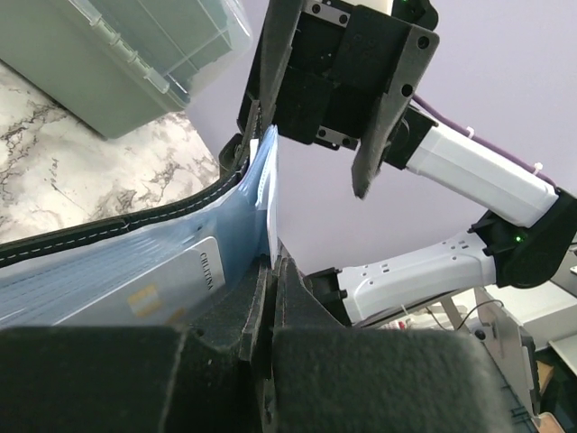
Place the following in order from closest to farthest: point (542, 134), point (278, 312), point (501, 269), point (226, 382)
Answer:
1. point (226, 382)
2. point (278, 312)
3. point (501, 269)
4. point (542, 134)

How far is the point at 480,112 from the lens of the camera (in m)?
0.660

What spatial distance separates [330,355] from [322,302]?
17.47 inches

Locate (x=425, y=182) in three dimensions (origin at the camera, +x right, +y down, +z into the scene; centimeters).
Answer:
(28.1, -8.1, 74.2)

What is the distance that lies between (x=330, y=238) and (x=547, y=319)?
2.476 meters

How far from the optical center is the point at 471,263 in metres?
0.425

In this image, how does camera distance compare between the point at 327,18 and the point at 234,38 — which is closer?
the point at 327,18

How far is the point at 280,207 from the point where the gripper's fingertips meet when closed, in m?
0.634

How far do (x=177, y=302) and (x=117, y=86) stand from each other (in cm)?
32.7

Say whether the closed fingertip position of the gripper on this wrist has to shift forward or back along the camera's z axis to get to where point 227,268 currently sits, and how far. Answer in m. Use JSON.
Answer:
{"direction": "back", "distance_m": 0.025}

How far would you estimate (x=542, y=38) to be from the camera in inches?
23.79

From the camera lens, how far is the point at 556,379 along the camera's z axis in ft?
8.026

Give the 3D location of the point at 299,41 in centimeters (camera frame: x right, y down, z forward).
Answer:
(0.6, -12.9, 25.3)

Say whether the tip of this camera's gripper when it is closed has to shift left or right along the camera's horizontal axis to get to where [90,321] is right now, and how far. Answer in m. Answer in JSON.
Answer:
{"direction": "left", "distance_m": 0.050}

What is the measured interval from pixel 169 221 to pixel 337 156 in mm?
647

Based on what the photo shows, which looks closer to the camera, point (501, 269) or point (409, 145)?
point (409, 145)

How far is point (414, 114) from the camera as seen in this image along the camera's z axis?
331mm

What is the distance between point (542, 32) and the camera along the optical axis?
600 mm

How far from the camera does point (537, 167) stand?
0.394 m

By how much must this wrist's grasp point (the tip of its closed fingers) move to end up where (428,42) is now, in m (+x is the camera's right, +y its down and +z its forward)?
(0.096, -0.135, 0.080)

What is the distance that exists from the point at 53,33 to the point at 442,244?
47.6 cm

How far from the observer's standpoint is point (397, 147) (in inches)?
13.45

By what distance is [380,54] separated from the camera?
244 mm

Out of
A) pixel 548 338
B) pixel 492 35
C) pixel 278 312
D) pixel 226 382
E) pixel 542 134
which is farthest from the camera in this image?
pixel 548 338

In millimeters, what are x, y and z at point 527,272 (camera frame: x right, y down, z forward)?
(278, 61, 412)

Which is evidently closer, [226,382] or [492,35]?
[226,382]

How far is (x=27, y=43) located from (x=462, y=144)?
16.67 inches
